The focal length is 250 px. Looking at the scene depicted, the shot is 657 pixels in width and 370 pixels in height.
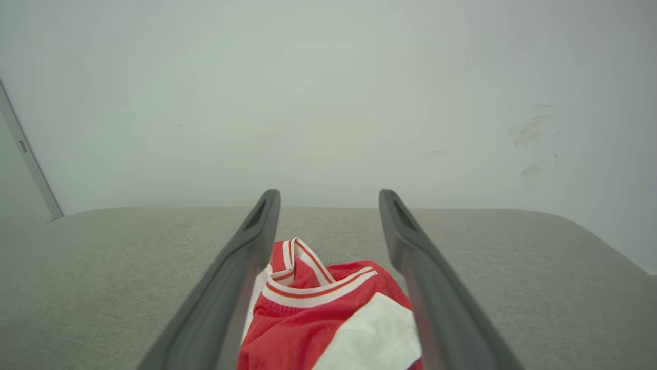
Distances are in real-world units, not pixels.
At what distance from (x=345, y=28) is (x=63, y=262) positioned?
0.667m

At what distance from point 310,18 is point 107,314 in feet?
2.002

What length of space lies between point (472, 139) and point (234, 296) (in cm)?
63.0

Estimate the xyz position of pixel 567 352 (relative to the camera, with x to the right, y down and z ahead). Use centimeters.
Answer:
(21.6, 15.3, 21.0)

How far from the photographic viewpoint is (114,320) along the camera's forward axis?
0.882 feet

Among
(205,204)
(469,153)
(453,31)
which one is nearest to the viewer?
(453,31)

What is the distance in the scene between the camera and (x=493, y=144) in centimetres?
56.7

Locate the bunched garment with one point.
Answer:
[318, 319]

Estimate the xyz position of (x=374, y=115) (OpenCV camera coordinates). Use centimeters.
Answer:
(10.9, -15.7, 58.5)

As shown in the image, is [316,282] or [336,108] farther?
[336,108]

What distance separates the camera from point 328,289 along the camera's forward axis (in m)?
0.242

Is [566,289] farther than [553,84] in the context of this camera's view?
No

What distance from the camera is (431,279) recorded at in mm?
68

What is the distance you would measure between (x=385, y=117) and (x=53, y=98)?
0.963m

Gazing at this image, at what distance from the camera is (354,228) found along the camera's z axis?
0.416m

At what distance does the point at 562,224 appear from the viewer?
0.409 m

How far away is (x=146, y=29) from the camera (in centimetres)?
59.4

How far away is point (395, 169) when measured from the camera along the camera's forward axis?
24.45 inches
